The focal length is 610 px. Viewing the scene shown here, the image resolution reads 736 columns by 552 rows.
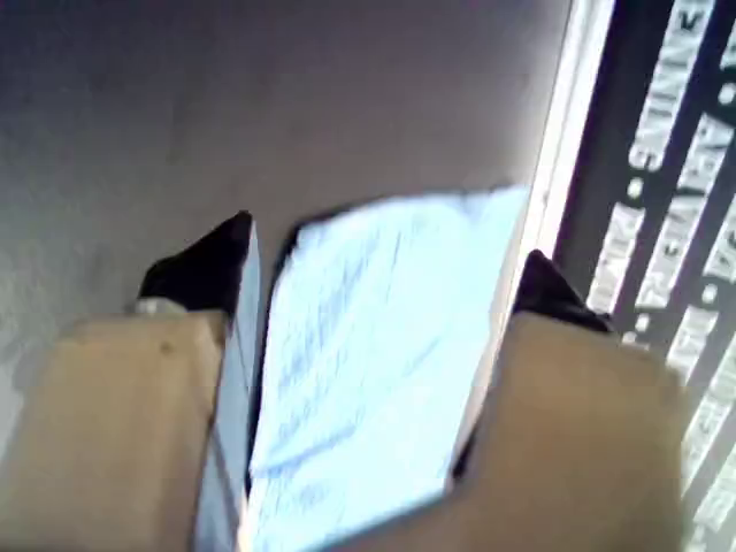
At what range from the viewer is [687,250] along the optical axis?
530 mm

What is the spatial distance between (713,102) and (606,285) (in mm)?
192

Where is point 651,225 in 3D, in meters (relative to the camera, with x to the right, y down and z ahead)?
(0.275, -0.052, 0.534)

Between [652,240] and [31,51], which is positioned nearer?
[31,51]

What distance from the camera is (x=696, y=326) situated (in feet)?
1.849

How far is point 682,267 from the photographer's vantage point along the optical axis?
1.773 feet

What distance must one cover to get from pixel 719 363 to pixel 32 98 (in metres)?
0.633

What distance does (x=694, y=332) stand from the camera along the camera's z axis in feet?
1.864

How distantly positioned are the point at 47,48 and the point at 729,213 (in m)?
0.540

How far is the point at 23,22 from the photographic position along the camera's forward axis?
101 mm

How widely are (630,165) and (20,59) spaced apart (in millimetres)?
514

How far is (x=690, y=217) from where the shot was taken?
20.25 inches

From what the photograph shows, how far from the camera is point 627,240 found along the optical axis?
552 millimetres

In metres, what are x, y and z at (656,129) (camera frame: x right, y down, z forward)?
(0.256, -0.127, 0.489)

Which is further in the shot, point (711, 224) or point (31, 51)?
point (711, 224)

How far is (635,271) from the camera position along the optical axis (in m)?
0.565

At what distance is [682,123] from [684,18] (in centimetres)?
7.9

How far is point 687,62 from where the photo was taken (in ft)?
1.484

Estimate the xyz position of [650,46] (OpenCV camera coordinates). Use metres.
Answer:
(0.236, -0.182, 0.458)

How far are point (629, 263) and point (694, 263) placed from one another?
53 millimetres
